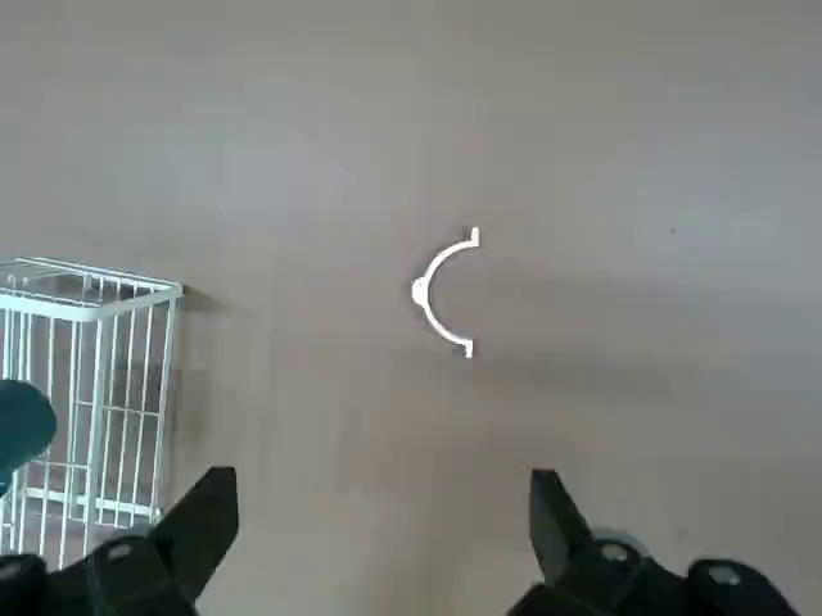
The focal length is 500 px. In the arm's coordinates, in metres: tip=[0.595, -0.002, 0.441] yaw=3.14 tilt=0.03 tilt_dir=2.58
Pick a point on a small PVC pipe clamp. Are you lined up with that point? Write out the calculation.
Small PVC pipe clamp: pixel (420, 291)
Going straight down, the gripper lands at: (404, 305)
Error right in the picture: about 0.019 m
Error up in the picture: about 0.017 m
Picture right, in the arm's axes = (cos(yaw), sin(yaw)) = (cos(3.14), sin(3.14)) = (-1.000, 0.002)
Picture up, in the arm's axes = (-sin(yaw), cos(yaw)) = (-0.002, -1.000)
Move = error right * picture right + error up * picture up = 0.019 * (-1.000, 0.002) + 0.017 * (-0.002, -1.000) = (-0.019, -0.017) m
New position = tip + move = (0.595, -0.002) + (-0.019, -0.017) = (0.576, -0.019) m
Length of the move = sqrt((-0.019)^2 + (-0.017)^2) = 0.025 m
Lined up (within 0.02 m)? 0.025 >= 0.02, so no
